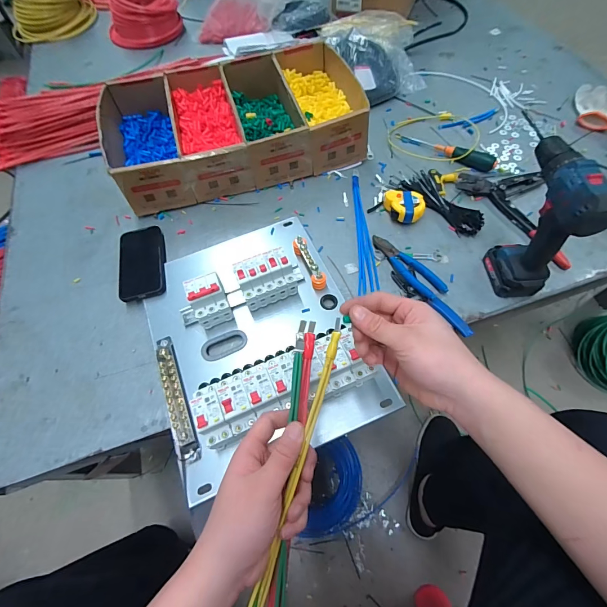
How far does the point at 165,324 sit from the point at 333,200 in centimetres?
42.2

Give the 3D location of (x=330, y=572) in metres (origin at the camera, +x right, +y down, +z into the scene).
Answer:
(0.062, 0.615, 0.764)

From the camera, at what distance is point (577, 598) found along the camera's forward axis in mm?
323

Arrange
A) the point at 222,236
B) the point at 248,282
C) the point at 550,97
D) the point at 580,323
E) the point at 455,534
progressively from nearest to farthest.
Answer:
the point at 248,282 < the point at 222,236 < the point at 455,534 < the point at 550,97 < the point at 580,323

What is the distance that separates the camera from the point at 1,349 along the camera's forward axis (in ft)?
1.893

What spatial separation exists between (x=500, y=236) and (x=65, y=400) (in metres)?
0.818

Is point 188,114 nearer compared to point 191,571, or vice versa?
point 191,571

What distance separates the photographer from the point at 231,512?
10.72 inches

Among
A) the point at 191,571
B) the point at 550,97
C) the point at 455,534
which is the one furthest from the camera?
the point at 550,97

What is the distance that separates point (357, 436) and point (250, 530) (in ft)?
2.216

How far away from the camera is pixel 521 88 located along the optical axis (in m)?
0.896

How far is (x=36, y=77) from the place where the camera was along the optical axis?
3.528 feet

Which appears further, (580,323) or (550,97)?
(580,323)

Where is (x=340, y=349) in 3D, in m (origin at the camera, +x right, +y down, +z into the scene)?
(0.051, 0.063, 0.461)

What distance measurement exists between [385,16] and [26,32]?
4.108 feet

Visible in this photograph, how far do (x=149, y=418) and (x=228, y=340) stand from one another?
0.538 feet

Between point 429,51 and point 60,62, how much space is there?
1206 millimetres

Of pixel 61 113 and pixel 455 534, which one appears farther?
pixel 61 113

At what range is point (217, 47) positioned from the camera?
1.120m

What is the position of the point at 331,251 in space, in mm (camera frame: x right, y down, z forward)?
(56, -102, 652)

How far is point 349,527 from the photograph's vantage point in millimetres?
799

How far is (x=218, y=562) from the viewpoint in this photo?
0.839ft

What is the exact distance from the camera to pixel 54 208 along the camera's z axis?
2.486ft
